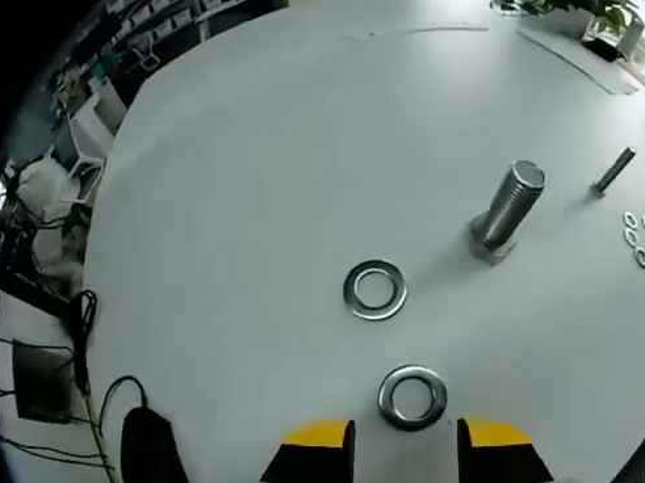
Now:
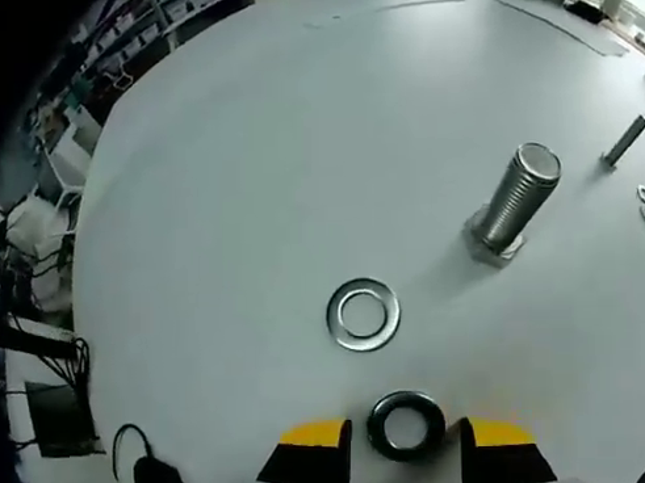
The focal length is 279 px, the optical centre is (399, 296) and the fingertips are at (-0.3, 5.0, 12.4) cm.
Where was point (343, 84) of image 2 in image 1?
[372, 96]
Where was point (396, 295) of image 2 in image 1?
[404, 277]
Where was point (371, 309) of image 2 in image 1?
[382, 285]
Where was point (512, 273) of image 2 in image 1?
[505, 271]
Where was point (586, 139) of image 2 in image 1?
[582, 168]
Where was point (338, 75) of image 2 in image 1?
[368, 87]
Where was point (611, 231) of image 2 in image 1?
[596, 248]
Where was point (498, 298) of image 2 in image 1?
[491, 293]
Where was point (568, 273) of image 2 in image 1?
[553, 278]
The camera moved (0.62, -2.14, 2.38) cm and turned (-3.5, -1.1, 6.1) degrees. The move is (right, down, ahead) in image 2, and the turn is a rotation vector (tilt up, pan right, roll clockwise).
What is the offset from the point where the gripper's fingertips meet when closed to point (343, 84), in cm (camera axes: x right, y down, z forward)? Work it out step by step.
Match in image 1: (372, 96)
Lens distortion: too large to triangulate
Estimated depth ~ 18.3 cm
Right of the camera ~ -4.7 cm
Down from the camera ~ -18.1 cm
From the fingertips = (right, down, depth) - fingertips = (-4.7, -18.1, 18.3) - (-0.3, 5.0, 12.4) = (-4.4, -23.1, 5.9) cm
Would the fingertips close on that exact spot? no
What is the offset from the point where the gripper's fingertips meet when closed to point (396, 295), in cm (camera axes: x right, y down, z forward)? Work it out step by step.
Match in image 1: (404, 277)
Lens distortion: small
Corrected for the turn = (404, 277) rotated by (3.5, 1.1, -6.1) degrees = (406, 259)
Shift in y = 259 - 295 = -36 px
Pixels from centre = 259 - 296 = -37 px
Depth = (focal length * move down - pixels from centre * move ahead) / shift = (279 * (-2.14) - (-37) * 2.38) / (-36) = (-597.06 - (-88.06)) / (-36) = -509 / (-36) = 14.1 cm
Right of the camera = (x - centre x) * depth / focal length = (396 - 399) * 14.1 / 279 = -0.2 cm
Down from the camera = (y - centre y) * depth / focal length = (295 - 296) * 14.1 / 279 = -0.1 cm
From the fingertips = (right, down, depth) - fingertips = (-0.2, -0.1, 14.1) - (-0.3, 5.0, 12.4) = (0.1, -5.1, 1.7) cm
Would the fingertips close on that exact spot? no
